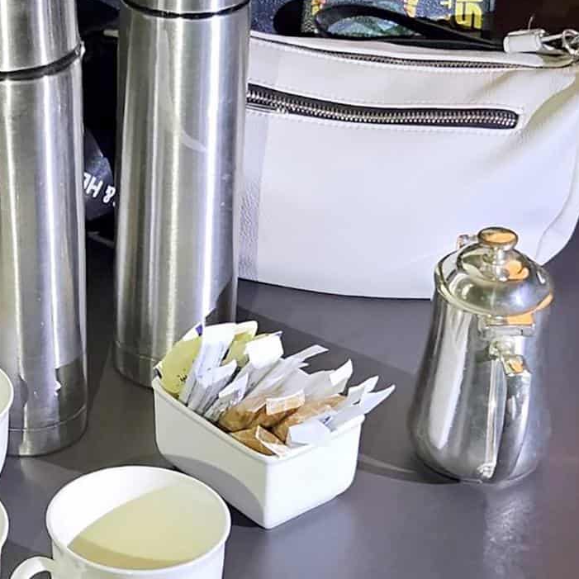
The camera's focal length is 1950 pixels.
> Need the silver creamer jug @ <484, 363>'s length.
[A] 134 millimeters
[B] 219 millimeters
A
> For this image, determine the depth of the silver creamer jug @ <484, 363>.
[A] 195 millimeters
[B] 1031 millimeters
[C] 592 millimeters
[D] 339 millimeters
B
